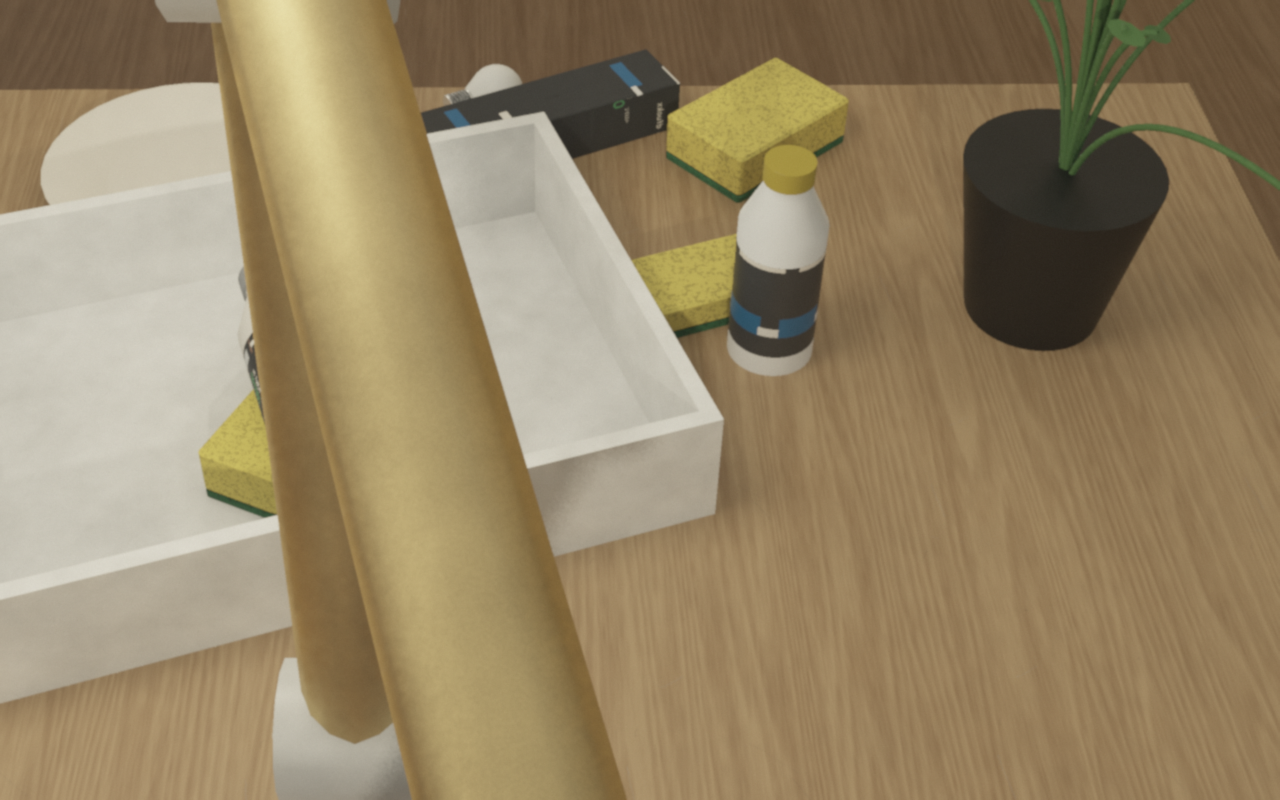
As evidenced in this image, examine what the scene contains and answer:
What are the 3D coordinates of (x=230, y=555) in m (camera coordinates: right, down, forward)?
(-0.203, 0.077, 0.854)

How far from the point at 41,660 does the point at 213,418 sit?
0.201 meters

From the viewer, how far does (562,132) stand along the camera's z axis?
1188 millimetres

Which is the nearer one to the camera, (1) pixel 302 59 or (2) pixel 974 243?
(1) pixel 302 59

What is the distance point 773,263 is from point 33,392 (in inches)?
17.44

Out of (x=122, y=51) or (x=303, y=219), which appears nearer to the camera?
(x=303, y=219)

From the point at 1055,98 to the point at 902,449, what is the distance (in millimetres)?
401

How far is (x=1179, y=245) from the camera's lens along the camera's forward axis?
3.814ft

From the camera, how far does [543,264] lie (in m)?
1.121

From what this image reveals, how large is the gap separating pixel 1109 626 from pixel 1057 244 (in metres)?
0.226

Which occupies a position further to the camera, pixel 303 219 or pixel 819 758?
pixel 819 758

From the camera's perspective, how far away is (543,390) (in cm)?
103.7

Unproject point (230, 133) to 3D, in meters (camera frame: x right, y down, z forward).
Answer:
(-0.125, -0.081, 0.527)

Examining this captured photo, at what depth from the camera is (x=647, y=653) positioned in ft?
2.956

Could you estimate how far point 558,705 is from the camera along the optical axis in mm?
373

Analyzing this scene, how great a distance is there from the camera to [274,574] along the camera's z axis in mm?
875

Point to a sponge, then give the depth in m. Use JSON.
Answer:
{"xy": [754, 125], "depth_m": 1.182}

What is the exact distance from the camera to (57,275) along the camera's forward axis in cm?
105.7
